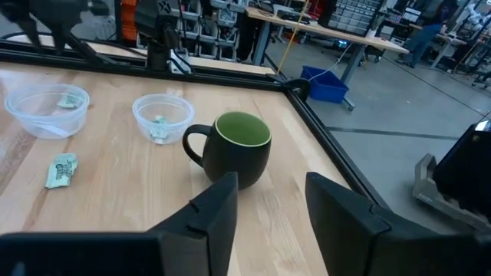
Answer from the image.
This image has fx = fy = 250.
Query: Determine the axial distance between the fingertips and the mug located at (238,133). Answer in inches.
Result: 10.7 inches.
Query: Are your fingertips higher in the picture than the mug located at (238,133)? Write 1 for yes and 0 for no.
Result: 0.
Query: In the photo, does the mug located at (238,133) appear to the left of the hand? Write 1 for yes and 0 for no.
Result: 1
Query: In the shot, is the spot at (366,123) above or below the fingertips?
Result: Above.
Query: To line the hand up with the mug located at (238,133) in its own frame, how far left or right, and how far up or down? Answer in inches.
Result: Left by 1.0 inches; down by 2.8 inches.
